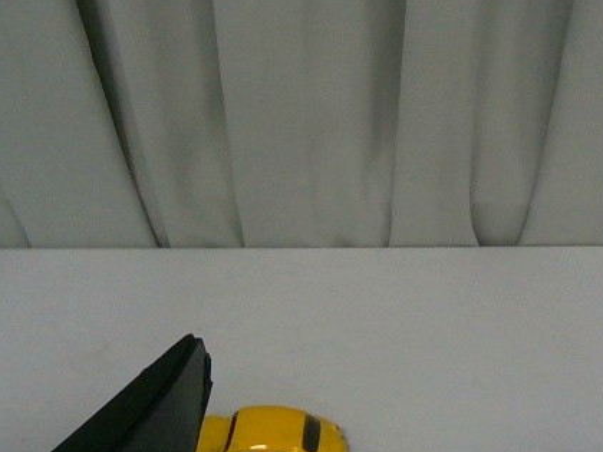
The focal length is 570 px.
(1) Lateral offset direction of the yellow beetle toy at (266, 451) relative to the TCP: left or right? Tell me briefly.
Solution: Hmm, left.
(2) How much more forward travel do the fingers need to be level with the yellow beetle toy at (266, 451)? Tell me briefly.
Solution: Looks like 14.4cm.
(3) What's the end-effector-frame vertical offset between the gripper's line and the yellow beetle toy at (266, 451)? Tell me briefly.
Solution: It's 22.1cm down.
